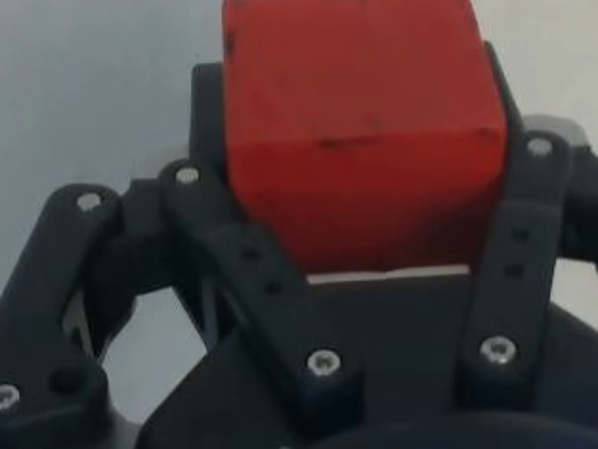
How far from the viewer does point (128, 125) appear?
1.347ft

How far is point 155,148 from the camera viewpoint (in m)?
0.42

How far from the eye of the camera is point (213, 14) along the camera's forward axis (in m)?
0.39

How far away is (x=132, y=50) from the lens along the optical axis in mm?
393

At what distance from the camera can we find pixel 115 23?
38.7cm

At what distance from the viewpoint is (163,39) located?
392 millimetres

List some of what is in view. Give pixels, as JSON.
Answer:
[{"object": "red cube", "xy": [358, 117]}]

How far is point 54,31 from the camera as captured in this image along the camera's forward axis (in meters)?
0.39

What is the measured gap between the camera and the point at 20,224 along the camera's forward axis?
1.418ft

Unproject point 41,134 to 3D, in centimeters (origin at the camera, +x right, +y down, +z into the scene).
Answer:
(-9.2, -3.2, 41.0)
